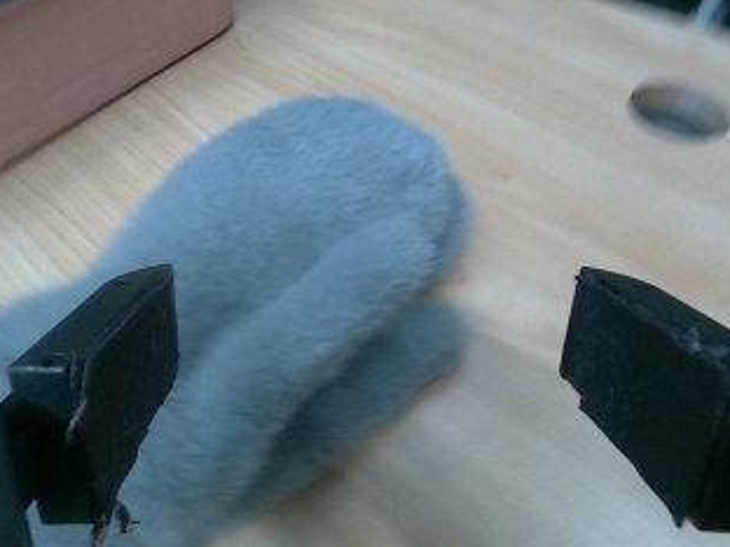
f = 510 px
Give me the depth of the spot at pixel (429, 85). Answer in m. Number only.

0.299

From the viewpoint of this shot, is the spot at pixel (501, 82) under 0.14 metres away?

no

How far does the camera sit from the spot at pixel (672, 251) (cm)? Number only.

23.3

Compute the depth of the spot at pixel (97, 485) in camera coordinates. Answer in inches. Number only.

2.6

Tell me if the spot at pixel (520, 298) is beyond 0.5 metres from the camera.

no

